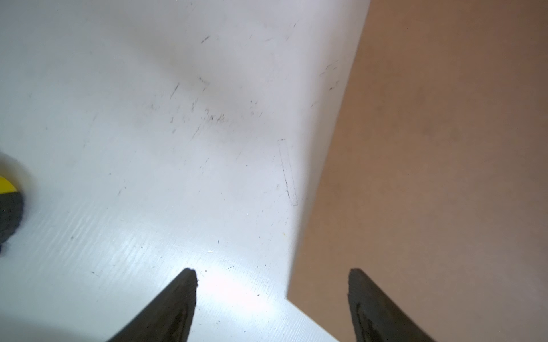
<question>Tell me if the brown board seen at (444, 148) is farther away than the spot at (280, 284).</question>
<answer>No.</answer>
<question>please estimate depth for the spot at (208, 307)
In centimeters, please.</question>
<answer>23.1 centimeters.</answer>
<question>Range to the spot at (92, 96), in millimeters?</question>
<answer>187 millimeters.</answer>
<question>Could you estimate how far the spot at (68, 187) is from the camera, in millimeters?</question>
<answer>182 millimeters.</answer>
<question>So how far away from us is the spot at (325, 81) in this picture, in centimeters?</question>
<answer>28.4 centimeters.</answer>
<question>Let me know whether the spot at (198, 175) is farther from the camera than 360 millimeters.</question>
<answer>No.</answer>
